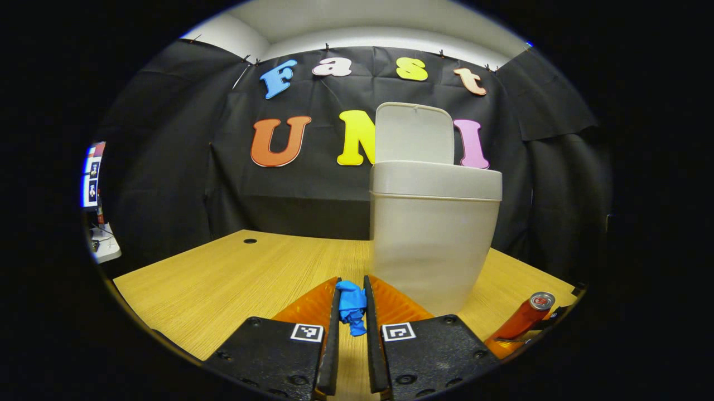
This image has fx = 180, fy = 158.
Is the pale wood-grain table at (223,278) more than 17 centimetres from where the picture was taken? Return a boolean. true
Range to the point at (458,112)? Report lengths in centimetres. 65.2
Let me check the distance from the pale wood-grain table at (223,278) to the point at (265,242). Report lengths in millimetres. 278
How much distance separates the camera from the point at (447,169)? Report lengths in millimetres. 172
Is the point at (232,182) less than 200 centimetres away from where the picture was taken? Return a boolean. true
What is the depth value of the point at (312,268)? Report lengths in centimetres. 43.0
